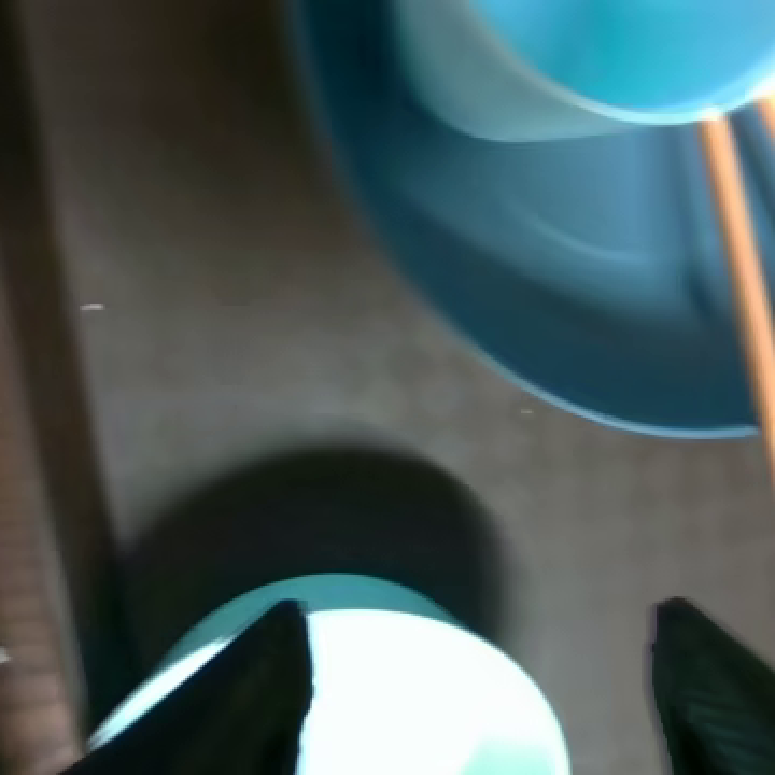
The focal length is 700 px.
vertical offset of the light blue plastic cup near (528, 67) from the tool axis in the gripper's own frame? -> 6.9 cm up
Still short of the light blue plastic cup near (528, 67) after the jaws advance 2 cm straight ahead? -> yes
